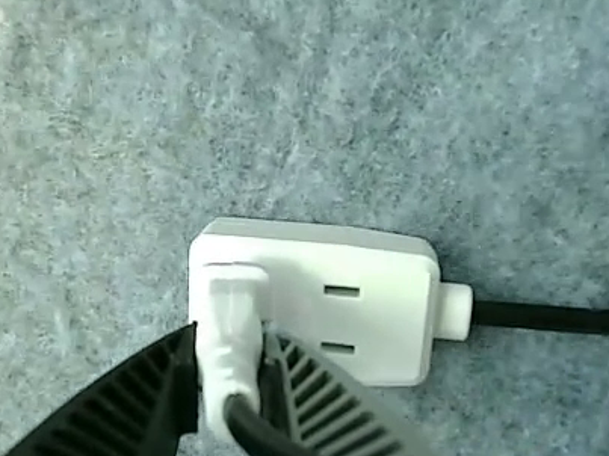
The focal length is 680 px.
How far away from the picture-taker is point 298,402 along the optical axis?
0.110 metres

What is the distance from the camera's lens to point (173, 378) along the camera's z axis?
0.114m

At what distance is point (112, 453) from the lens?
9.4cm

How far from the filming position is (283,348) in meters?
0.126

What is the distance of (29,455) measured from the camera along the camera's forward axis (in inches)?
3.61

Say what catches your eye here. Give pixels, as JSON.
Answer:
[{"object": "white outlet socket", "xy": [360, 302]}]

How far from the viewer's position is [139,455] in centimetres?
9.6
